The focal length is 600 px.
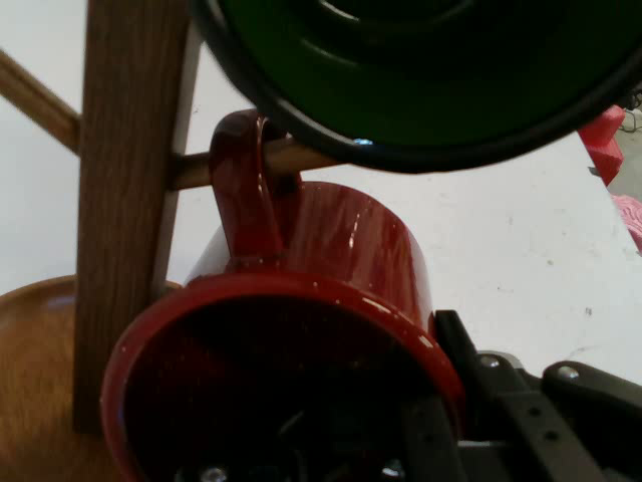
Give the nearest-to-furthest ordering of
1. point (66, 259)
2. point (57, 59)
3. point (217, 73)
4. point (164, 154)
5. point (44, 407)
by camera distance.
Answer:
point (164, 154) < point (44, 407) < point (66, 259) < point (57, 59) < point (217, 73)

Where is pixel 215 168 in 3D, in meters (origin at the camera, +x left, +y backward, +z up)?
(0.024, -0.138, 0.016)

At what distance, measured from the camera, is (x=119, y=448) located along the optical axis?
5.80 inches

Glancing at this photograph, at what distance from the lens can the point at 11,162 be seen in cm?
37.3

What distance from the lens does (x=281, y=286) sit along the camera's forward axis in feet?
0.41

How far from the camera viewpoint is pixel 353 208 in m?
0.17

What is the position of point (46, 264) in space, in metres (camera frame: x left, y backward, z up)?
(0.143, -0.318, -0.013)

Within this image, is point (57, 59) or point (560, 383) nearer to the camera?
point (560, 383)

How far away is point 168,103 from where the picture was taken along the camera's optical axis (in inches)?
5.80

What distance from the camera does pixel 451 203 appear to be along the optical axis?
47.0 cm

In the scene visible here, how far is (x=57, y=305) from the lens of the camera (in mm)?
283

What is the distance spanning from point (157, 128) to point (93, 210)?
0.03 meters

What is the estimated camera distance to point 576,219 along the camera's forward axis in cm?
49.9

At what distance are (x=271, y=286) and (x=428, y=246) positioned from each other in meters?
0.31

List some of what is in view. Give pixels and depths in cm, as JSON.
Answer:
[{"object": "red mug", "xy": [331, 272], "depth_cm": 13.1}, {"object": "post", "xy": [125, 201], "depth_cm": 16.4}, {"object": "wooden peg", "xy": [296, 160], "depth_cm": 14.7}]

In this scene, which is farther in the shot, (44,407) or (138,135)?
(44,407)

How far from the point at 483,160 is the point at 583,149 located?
556 mm
